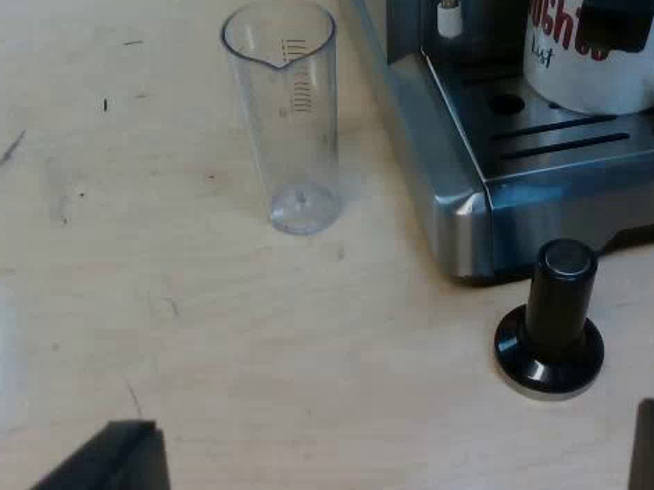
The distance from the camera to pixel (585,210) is 39.3 centimetres.
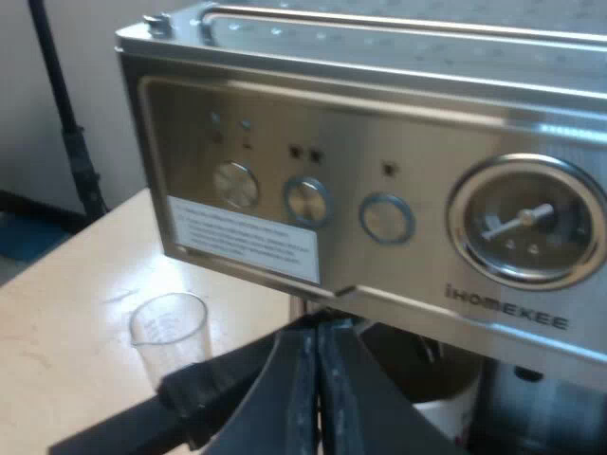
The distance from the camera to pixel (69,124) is 112.3 centimetres.
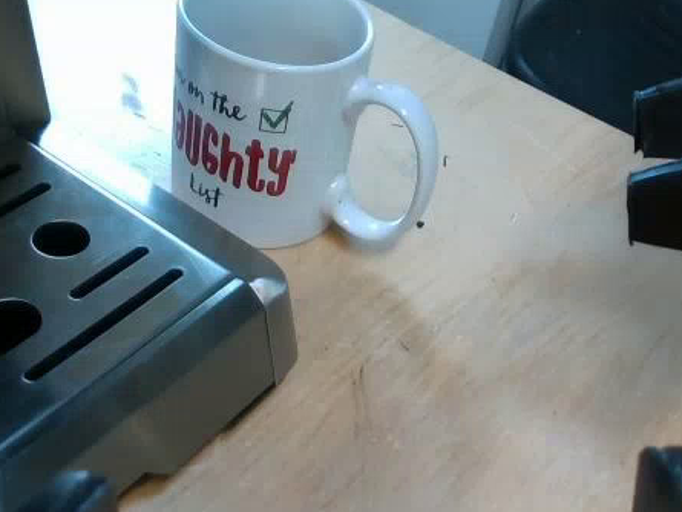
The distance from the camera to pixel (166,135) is 47.2 centimetres.
